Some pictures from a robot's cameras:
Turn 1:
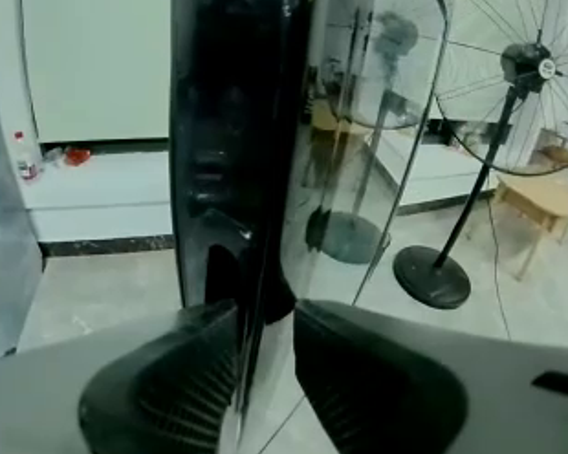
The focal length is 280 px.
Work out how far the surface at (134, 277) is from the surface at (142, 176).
about 0.457 metres
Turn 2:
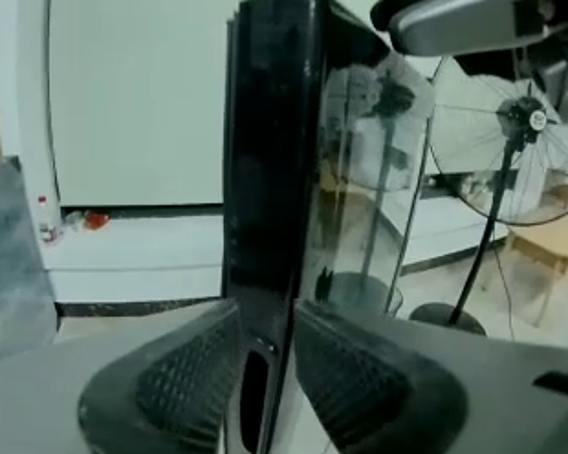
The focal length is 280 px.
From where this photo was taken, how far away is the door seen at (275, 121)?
about 0.097 metres
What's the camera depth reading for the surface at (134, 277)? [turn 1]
about 1.167 metres
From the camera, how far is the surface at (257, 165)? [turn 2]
about 0.103 metres
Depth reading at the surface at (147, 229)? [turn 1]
about 1.203 metres
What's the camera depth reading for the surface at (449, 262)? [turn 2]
about 1.803 metres
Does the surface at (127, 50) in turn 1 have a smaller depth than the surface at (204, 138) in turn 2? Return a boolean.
true
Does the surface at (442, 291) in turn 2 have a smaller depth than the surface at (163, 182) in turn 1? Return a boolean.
false
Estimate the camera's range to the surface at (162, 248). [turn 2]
about 1.168 metres
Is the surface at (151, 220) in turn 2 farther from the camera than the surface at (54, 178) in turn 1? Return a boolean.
true
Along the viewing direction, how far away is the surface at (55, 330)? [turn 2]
about 1.062 metres
